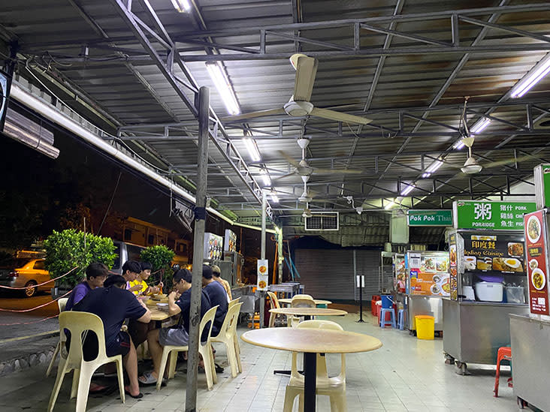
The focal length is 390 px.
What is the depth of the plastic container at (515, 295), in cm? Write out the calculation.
Edges: (506, 296), (525, 296)
Physical span ≈ 31.7 cm
Span in the image = 525 − 506 = 19 px
Depth = focal length × physical span / span in the image = 390 × 31.7 / 19 = 650.7 cm
